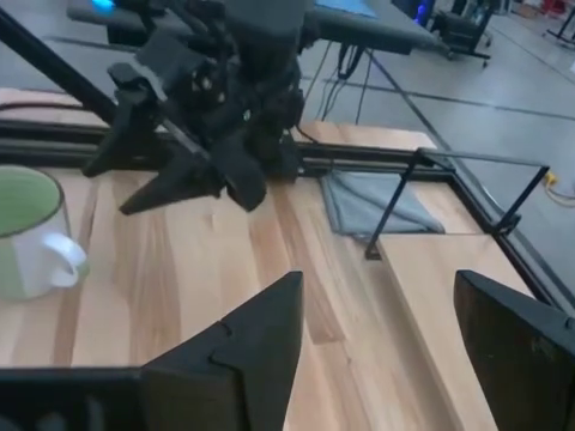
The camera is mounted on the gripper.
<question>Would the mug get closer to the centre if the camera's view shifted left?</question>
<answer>yes</answer>
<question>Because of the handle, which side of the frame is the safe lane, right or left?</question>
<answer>right</answer>
